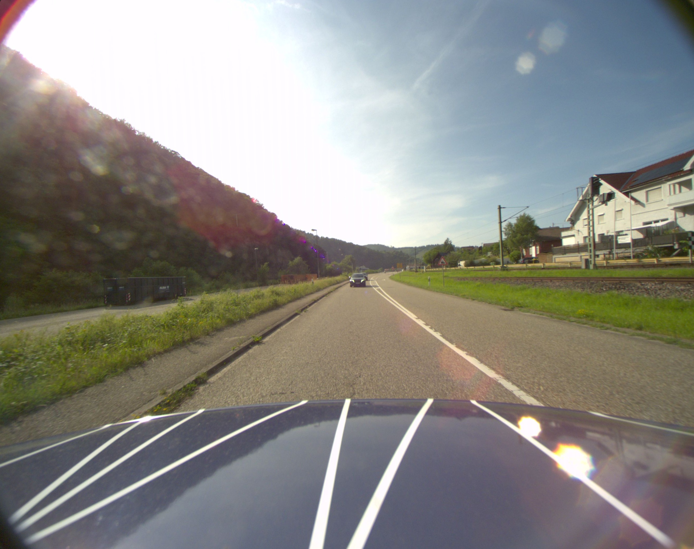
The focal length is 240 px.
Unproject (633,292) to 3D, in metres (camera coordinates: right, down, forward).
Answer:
(10.69, 0.59, 9.12)

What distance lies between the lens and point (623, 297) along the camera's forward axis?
8786mm

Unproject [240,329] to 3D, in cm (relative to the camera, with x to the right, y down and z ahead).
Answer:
(-326, 159, 736)

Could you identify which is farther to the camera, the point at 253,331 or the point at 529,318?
the point at 529,318

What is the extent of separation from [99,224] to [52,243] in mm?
23559

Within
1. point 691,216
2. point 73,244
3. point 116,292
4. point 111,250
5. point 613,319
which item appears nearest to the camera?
point 613,319

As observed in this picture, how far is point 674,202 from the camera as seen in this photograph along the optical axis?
973 inches

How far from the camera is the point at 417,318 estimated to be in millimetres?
9046

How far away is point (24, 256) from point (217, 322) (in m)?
72.0

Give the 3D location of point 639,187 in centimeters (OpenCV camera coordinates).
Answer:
(3367, -1036, 2821)

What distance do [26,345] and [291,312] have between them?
23.2 feet

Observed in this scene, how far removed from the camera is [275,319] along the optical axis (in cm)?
892

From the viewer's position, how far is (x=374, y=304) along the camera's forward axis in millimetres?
13469

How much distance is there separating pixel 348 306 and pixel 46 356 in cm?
981

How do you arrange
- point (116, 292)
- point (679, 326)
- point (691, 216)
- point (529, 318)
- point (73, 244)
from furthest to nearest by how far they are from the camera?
1. point (73, 244)
2. point (691, 216)
3. point (116, 292)
4. point (529, 318)
5. point (679, 326)

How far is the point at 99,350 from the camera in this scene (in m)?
4.30

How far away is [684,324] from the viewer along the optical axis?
5.83m

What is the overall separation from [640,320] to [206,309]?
42.3 ft

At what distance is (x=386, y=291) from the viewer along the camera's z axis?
21.7 meters

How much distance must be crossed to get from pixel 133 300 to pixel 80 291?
14.4 metres

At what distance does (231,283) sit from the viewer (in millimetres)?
55037

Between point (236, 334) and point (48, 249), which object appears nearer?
point (236, 334)
